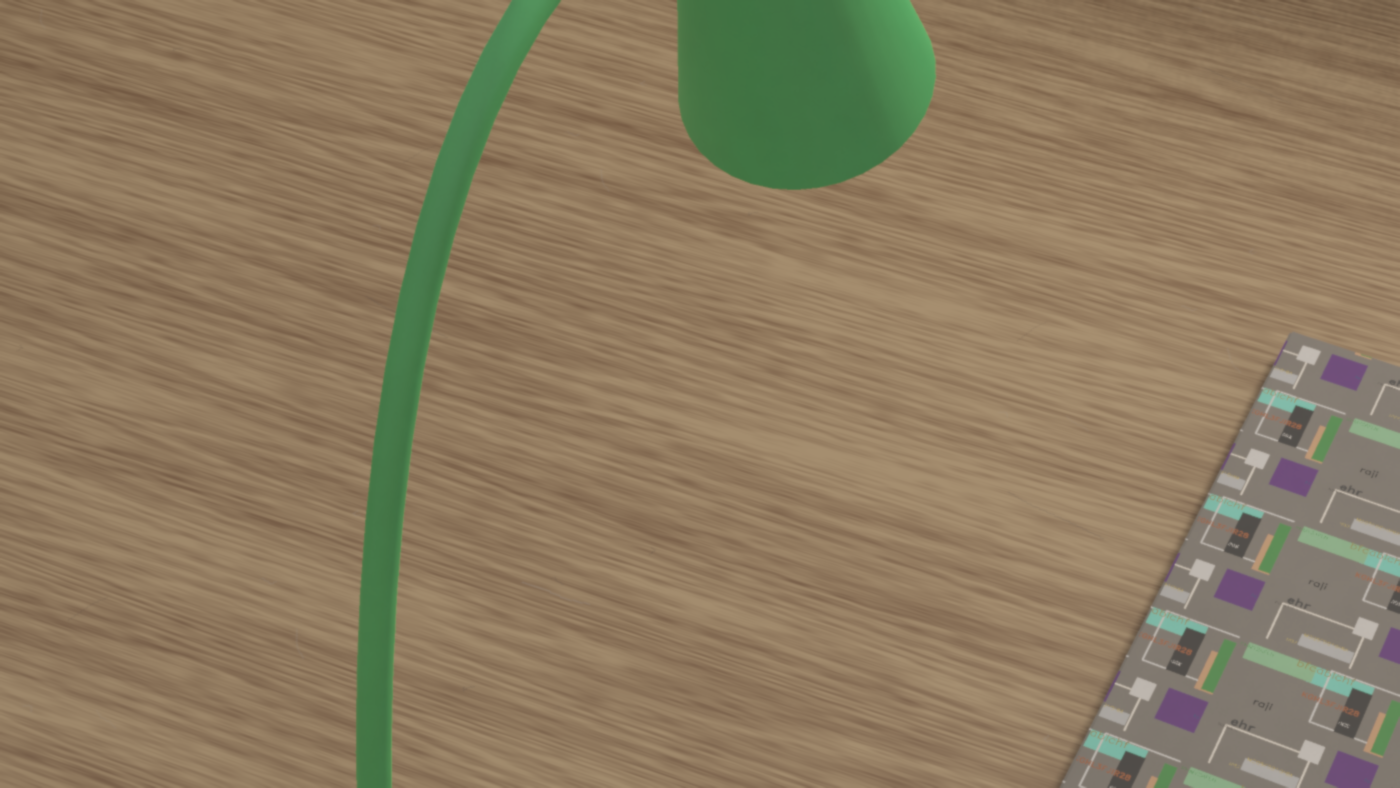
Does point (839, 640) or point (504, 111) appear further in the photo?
point (504, 111)

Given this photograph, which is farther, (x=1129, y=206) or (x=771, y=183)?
(x=1129, y=206)

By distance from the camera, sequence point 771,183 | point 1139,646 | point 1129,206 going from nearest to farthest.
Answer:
point 771,183
point 1139,646
point 1129,206

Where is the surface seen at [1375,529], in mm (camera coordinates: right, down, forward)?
(245, 49, 1088)

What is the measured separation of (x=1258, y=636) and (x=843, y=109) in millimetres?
340

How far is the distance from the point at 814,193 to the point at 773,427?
0.134m

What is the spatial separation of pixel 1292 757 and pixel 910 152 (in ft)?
1.125

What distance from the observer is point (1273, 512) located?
43.04 inches

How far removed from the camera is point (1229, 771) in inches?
39.81

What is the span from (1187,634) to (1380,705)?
2.77 inches

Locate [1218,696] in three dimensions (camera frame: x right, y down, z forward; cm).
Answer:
(17.9, 10.4, 103.3)

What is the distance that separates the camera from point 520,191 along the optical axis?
4.035ft

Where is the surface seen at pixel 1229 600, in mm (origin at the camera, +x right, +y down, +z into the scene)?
(188, 73, 1064)

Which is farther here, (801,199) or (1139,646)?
(801,199)

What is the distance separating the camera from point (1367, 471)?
110.8 centimetres

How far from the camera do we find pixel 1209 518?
109.1cm

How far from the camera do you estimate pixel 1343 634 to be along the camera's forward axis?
41.47 inches

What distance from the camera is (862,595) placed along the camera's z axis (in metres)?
1.080

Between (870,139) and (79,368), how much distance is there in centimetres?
45.4

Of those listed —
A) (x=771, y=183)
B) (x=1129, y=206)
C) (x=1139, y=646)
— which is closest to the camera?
(x=771, y=183)

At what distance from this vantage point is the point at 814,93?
0.790 m

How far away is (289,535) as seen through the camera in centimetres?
109.8

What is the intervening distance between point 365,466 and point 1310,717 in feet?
1.175
